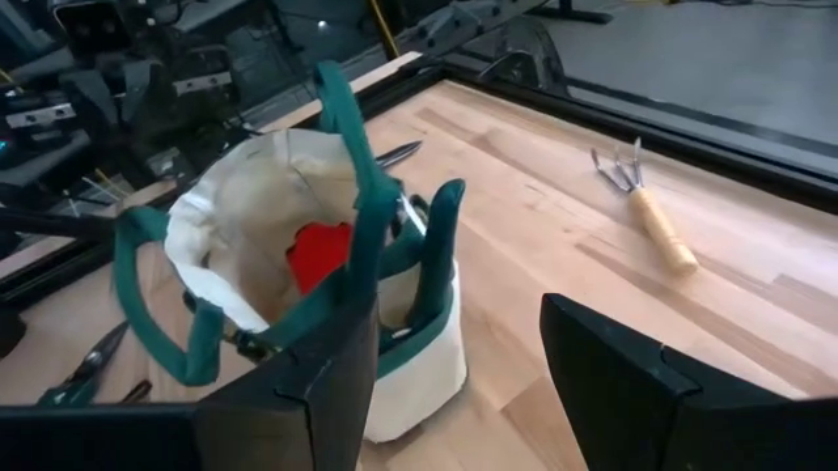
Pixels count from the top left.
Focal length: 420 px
From the end effector fingertips to the wooden handle it is 9.5 inches.
